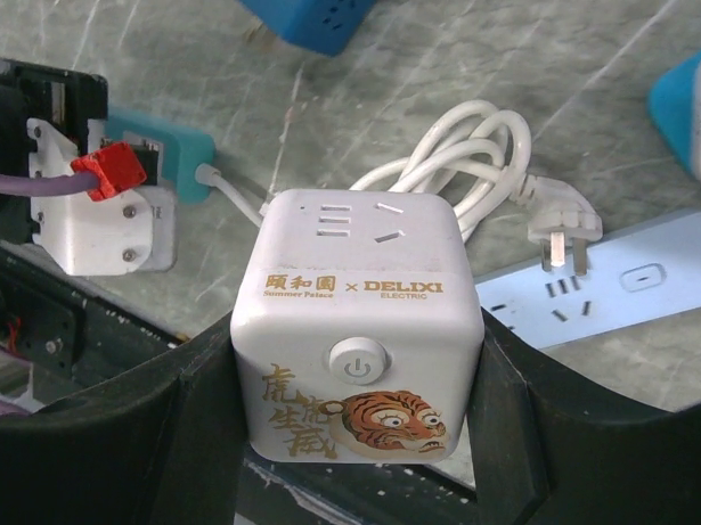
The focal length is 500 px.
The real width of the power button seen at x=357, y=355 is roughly 1.2 centimetres.
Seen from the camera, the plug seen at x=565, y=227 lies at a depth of 22.3 centimetres.
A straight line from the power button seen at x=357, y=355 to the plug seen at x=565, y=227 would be 15.0 centimetres long.
